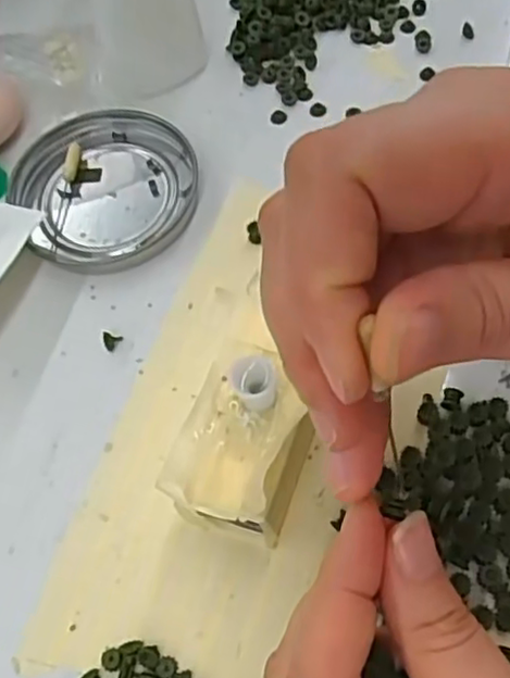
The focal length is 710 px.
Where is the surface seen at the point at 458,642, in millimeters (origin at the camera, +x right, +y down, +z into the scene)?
(45, 67, 148)

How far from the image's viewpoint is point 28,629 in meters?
0.24

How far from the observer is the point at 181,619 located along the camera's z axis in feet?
0.76

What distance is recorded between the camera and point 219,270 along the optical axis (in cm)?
29.2

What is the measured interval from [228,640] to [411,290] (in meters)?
0.15

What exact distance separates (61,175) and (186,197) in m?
0.06

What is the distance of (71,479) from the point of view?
0.857 feet

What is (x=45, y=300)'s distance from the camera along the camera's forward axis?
0.29 m

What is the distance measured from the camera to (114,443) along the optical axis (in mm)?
264

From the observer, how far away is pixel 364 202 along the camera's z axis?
0.12 metres

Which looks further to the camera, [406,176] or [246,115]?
[246,115]

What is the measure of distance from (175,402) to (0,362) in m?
0.07

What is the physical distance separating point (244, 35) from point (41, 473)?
0.724ft

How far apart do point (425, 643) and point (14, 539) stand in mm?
160

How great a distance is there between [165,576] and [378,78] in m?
0.24

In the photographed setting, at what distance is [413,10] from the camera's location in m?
0.35

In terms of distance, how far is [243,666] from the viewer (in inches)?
8.74

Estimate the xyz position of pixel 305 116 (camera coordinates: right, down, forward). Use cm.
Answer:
(2.3, -9.8, 32.7)

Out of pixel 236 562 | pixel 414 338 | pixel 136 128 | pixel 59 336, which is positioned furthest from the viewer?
pixel 136 128

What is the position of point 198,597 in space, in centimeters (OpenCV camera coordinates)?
(-1.9, 8.7, 23.5)

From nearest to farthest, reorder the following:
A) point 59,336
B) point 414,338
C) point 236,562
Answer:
point 414,338 → point 236,562 → point 59,336
